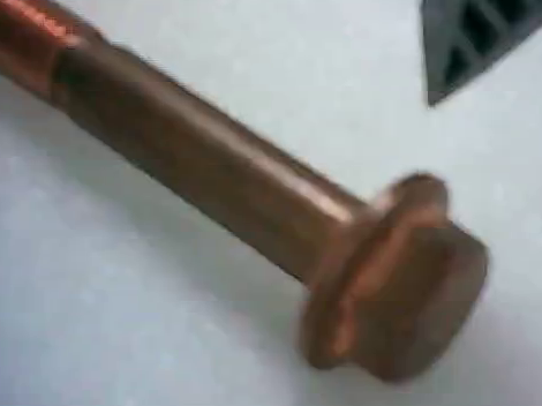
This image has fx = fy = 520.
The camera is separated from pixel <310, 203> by 119 mm.
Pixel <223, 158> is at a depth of 119 mm.
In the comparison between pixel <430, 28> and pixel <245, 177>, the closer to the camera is pixel <430, 28>.
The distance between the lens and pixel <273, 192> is 119 mm.
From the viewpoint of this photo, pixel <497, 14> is 85 mm away.
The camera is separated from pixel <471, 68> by 94 mm.
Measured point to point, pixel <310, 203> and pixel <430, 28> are 45 mm apart.
